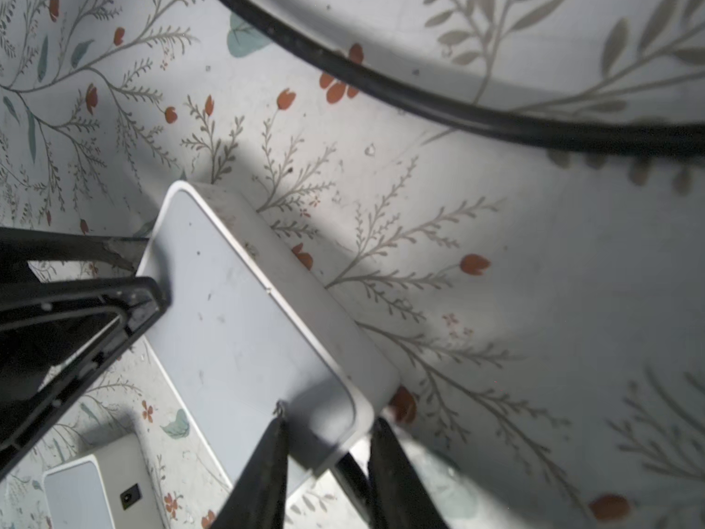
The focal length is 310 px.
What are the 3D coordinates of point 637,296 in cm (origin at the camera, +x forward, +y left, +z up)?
(7.4, -6.2, -0.6)

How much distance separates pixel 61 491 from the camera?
0.189 meters

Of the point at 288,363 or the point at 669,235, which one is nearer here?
the point at 669,235

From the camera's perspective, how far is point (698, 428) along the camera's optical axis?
72 mm

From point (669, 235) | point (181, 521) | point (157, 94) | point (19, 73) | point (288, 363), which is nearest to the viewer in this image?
point (669, 235)

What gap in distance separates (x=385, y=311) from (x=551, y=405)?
0.048m

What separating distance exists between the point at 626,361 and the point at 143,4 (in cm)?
22.5

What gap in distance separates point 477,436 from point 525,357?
26mm

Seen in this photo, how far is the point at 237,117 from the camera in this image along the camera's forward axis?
0.401 ft

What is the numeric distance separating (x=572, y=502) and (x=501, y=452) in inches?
0.68

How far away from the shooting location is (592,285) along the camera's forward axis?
0.255 feet

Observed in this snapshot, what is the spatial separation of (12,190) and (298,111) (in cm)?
30.5

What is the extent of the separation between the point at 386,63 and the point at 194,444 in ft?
0.589

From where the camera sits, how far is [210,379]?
110mm

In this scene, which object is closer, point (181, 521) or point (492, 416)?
point (492, 416)

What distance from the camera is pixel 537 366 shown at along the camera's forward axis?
84mm

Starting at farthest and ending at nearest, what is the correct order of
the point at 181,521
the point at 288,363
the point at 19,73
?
1. the point at 19,73
2. the point at 181,521
3. the point at 288,363

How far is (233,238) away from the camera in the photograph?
9.9 cm

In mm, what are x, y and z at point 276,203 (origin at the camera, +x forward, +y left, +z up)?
(117, 30, 22)

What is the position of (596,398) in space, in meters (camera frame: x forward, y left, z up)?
(0.080, -0.057, -0.029)

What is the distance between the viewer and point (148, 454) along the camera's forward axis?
0.582 feet

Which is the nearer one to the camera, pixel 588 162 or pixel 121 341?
pixel 588 162

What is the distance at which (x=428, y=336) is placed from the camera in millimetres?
96
